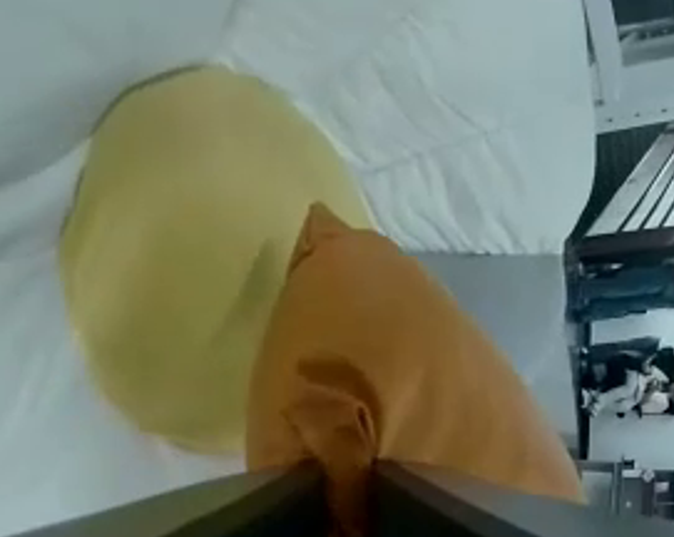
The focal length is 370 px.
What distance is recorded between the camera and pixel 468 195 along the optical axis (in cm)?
51.4

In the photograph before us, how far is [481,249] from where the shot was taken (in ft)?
1.824

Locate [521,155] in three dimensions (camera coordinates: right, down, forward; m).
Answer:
(0.254, -0.159, 0.487)

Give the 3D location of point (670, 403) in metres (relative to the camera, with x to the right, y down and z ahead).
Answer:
(3.157, 1.263, 2.776)

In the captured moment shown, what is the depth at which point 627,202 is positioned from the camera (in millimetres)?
3496

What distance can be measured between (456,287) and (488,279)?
59mm

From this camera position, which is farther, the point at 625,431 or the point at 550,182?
the point at 625,431

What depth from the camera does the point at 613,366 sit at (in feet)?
10.305

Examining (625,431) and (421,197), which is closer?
(421,197)

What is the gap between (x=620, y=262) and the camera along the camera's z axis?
3177 mm

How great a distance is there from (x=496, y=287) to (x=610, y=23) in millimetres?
613

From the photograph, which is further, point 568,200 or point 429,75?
point 568,200

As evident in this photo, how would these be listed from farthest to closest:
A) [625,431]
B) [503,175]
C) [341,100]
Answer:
[625,431], [503,175], [341,100]

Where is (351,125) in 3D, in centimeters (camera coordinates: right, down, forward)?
(1.8, -17.6, 45.0)

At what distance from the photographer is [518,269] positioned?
573mm

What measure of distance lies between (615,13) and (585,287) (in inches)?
105.06

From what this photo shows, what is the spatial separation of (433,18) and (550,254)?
1.425 ft

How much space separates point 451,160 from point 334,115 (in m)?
0.167

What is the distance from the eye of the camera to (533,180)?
0.512 metres

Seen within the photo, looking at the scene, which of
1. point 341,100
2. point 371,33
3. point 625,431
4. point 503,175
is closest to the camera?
point 371,33

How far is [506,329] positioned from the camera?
554 millimetres

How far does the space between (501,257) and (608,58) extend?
0.523 m

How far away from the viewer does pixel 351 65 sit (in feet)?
1.225
